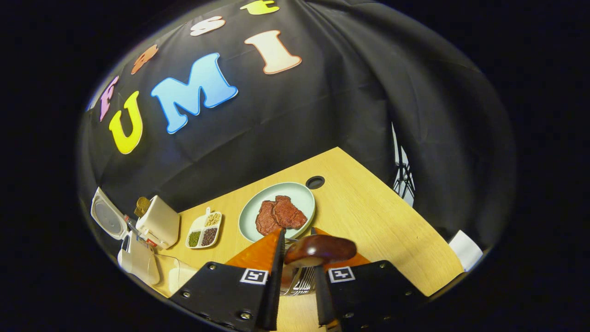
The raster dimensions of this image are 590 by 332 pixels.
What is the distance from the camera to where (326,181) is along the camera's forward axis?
392 mm

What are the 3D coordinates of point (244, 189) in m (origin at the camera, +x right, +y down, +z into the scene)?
(-0.193, 0.088, 0.524)

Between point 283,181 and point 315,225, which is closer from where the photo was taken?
point 315,225

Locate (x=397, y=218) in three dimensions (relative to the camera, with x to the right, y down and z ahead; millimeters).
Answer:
(189, 105, 213)

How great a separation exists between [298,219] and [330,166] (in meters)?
0.223

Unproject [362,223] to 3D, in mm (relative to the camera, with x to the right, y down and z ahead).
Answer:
(125, 118, 242)

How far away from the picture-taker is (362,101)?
0.502 m

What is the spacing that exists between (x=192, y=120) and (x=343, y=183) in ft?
1.983

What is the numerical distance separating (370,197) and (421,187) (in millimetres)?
354

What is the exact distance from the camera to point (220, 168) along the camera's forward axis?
57.3cm

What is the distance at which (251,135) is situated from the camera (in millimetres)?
551

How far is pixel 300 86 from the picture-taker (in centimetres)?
50.2

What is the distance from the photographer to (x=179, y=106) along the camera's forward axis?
0.413 meters

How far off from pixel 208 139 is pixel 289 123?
0.336 m

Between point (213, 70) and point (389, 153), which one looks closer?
point (213, 70)

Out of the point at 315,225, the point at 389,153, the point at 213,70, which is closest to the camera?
the point at 315,225

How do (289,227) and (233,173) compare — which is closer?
(289,227)

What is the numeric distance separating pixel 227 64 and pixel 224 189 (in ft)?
2.039

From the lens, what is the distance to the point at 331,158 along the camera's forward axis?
0.480 meters

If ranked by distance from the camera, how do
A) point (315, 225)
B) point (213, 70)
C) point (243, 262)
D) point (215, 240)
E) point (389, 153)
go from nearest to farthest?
point (243, 262)
point (315, 225)
point (215, 240)
point (213, 70)
point (389, 153)

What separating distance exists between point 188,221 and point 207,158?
31.5 cm

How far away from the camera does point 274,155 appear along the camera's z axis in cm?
60.5

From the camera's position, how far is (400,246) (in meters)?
0.165
